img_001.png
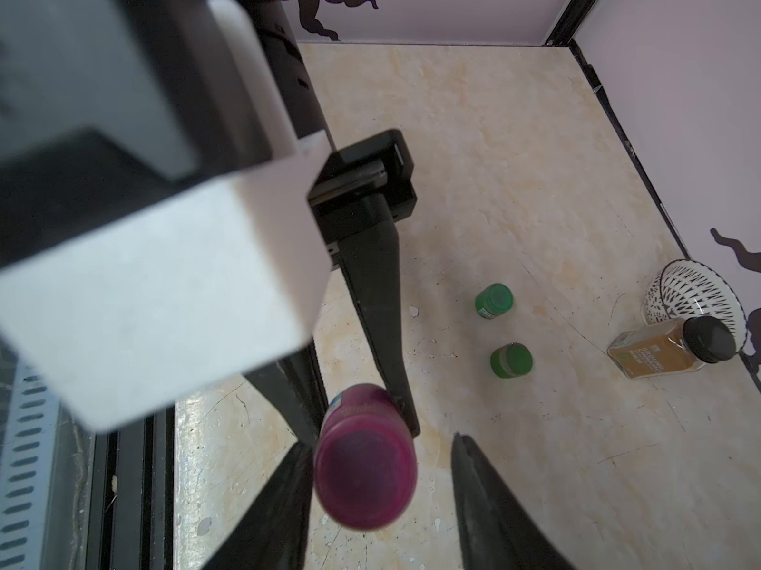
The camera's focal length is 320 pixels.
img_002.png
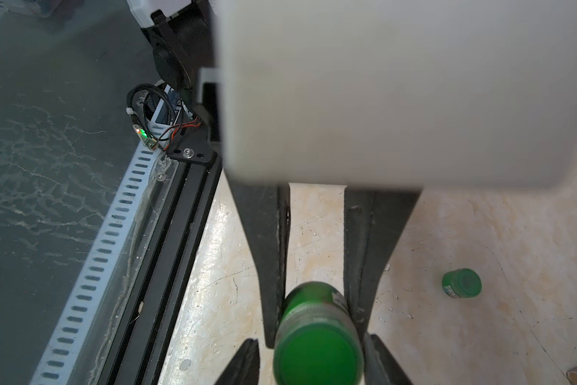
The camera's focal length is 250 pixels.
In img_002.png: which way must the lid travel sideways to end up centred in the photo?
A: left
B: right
A: left
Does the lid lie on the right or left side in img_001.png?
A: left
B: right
B: right
